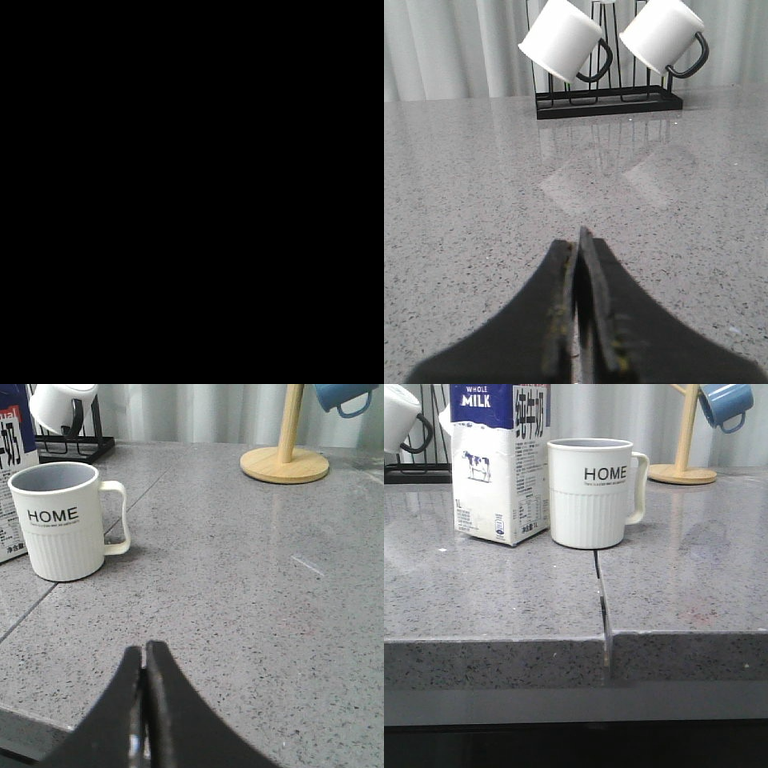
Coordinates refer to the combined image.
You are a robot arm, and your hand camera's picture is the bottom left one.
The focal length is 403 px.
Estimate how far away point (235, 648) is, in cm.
30.2
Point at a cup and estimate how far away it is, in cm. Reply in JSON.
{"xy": [60, 520], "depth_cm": 35.2}
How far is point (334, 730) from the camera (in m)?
0.24
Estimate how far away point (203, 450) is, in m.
0.73
